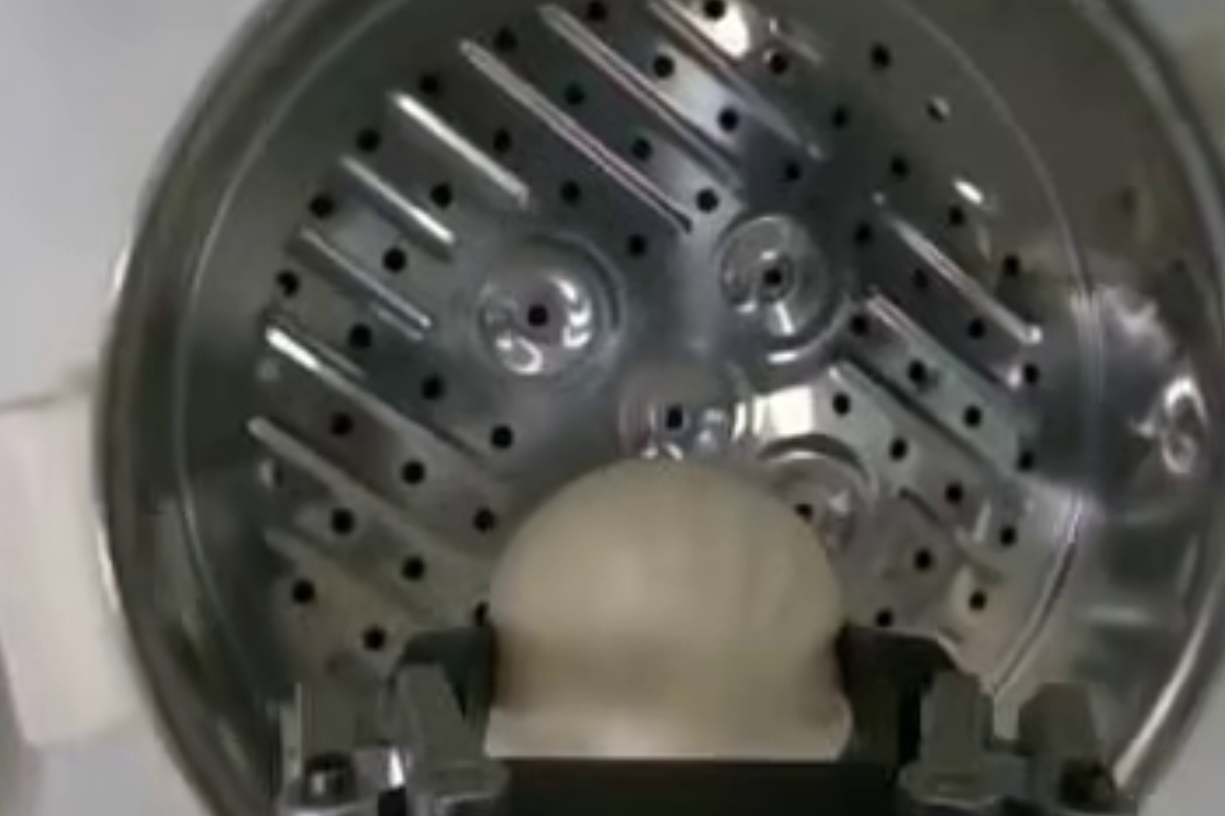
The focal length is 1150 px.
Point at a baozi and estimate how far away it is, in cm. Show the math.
Pixel: (663, 607)
Opposite edges: (488, 609), (841, 609)
Size in pixels = 841 - 488 = 353 px
Actual size ≈ 7.1 cm
Depth = focal length * actual size / size in pixels = 1150 * 7.1 / 353 = 23.1 cm
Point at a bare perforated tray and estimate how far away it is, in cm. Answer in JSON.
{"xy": [537, 187], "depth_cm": 32.3}
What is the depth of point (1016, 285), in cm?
36.1
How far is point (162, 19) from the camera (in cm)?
43.7
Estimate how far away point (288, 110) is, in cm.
29.2
